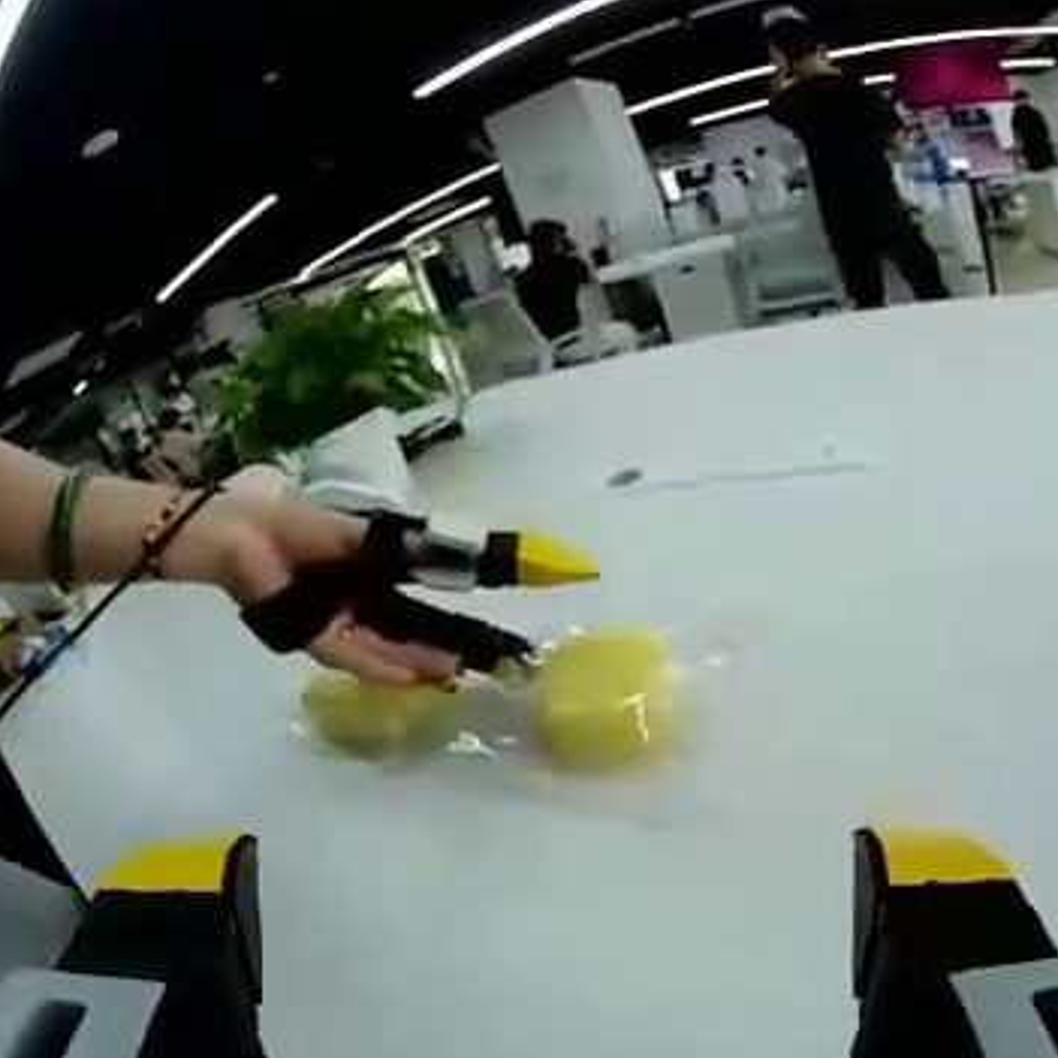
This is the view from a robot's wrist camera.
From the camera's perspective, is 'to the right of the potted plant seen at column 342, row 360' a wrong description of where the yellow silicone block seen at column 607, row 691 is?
no

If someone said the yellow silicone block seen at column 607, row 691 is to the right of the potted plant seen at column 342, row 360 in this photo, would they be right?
yes

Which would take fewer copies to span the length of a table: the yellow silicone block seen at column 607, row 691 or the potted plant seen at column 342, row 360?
the potted plant

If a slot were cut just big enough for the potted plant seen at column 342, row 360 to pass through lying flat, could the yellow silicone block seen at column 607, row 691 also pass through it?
yes

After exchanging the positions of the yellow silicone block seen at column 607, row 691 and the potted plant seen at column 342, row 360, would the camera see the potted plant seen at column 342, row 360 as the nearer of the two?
yes

